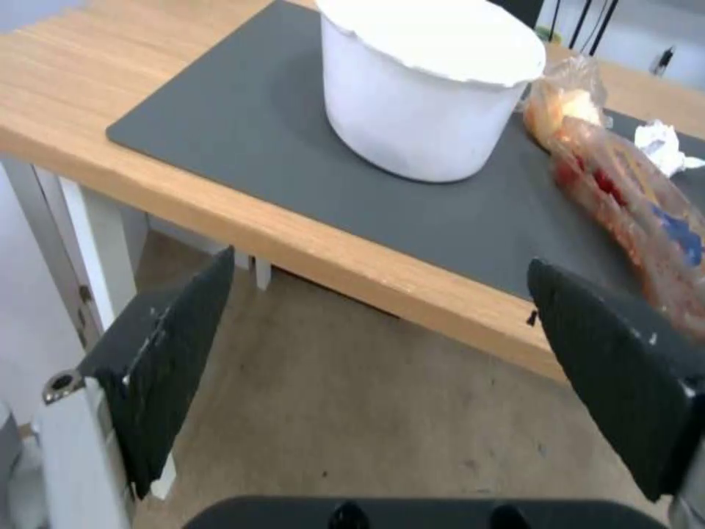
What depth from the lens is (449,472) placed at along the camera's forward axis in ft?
3.211

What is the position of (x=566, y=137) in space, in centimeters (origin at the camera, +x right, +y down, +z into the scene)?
(23.7, -10.6, 39.0)

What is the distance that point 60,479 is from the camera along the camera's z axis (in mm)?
58

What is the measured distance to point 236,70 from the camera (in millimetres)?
404

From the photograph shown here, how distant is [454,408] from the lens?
109.8cm

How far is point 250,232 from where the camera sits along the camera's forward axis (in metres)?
0.280

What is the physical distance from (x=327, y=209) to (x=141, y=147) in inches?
6.43

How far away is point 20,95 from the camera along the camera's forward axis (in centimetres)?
31.8

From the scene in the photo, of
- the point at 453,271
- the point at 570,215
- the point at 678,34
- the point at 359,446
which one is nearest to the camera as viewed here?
the point at 453,271

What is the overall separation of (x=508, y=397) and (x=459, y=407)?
0.185m

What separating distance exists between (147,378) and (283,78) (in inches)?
15.12

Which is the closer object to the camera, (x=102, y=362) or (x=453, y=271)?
(x=102, y=362)

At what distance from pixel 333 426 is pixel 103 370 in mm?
1003

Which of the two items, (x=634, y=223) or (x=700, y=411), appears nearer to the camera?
(x=700, y=411)

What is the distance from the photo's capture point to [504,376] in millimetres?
1200

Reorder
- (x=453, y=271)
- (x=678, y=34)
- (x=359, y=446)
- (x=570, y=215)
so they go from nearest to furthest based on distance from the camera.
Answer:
(x=453, y=271), (x=570, y=215), (x=359, y=446), (x=678, y=34)

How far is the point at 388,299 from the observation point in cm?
27.6

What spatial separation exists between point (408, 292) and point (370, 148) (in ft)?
0.385

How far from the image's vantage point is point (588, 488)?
1.017 m

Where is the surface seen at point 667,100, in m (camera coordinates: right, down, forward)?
(0.553, -0.217, 0.618)

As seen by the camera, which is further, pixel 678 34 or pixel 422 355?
pixel 678 34

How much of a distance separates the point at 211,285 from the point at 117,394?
0.128 ft

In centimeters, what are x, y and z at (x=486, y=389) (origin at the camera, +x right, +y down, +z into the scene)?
(44.1, 29.9, 115.7)
